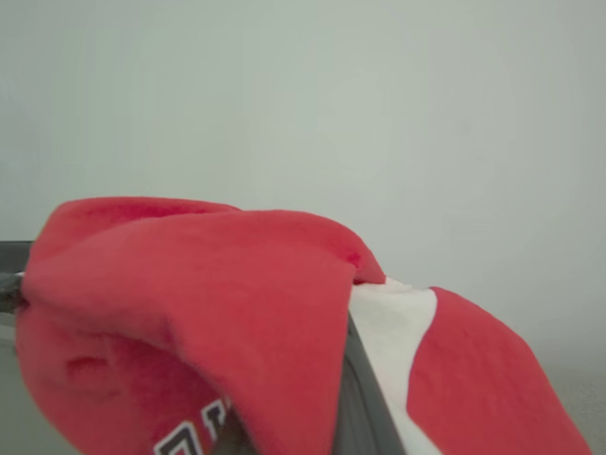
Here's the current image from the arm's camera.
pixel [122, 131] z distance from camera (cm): 72
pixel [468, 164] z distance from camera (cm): 54
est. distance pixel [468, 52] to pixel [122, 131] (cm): 65
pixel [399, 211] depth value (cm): 59
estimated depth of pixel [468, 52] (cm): 50
